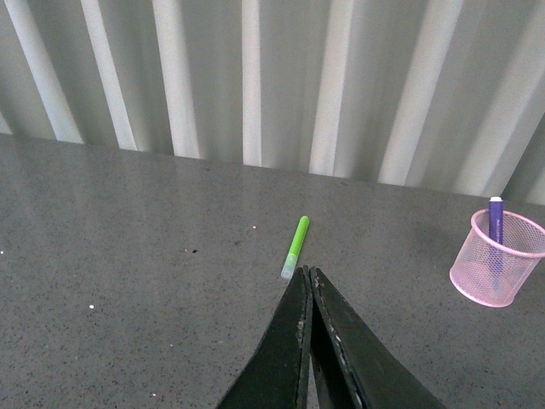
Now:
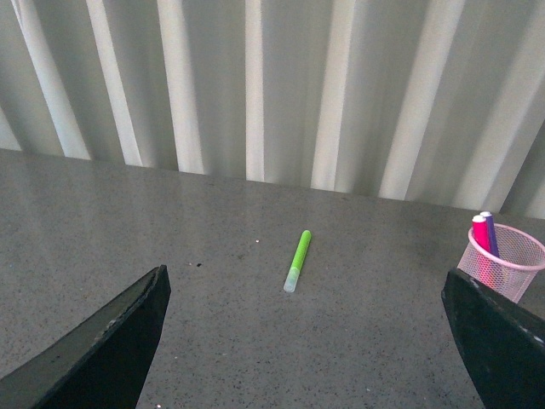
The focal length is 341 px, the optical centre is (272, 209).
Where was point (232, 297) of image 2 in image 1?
[229, 284]
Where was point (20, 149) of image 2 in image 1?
[10, 133]
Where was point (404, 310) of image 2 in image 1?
[402, 297]
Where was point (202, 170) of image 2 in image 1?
[198, 155]
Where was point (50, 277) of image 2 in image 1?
[43, 263]
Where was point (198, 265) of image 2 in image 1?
[194, 251]
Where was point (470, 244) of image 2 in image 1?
[473, 231]
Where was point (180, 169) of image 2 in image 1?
[176, 154]
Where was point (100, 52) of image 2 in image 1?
[90, 31]
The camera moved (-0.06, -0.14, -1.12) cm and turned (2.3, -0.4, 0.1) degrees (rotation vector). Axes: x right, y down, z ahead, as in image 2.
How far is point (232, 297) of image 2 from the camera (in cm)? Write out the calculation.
Match in image 1: (229, 284)
Lens distortion: small
Corrected for the turn = (229, 284) rotated by (-2.3, 0.4, -0.1) degrees = (231, 298)
Disparity in x = 231 - 232 = -1 px, too small to triangulate
Estimated depth ≈ 44.8 cm
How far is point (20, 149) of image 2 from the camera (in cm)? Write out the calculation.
Match in image 1: (10, 133)
Lens distortion: small
Corrected for the turn = (10, 133) rotated by (-2.3, 0.4, -0.1) degrees = (16, 148)
Disparity in x = 16 - 20 = -4 px, too small to triangulate
Estimated depth ≈ 82.6 cm
